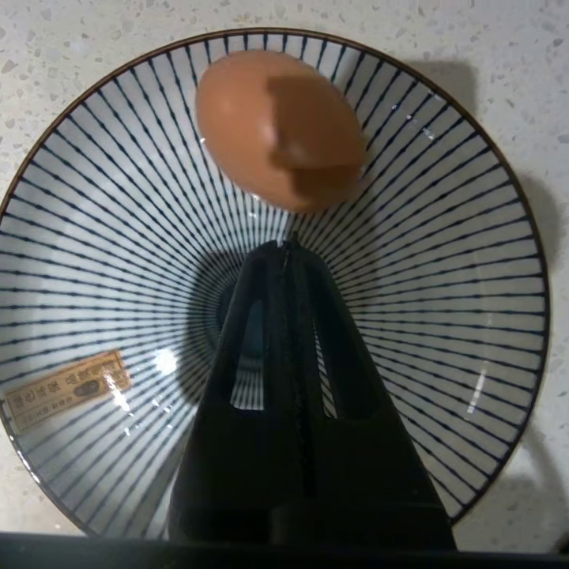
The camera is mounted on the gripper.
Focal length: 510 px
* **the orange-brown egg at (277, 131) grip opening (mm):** 41
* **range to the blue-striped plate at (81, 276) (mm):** 181
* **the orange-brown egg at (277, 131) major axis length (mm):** 58
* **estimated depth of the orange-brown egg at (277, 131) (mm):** 150
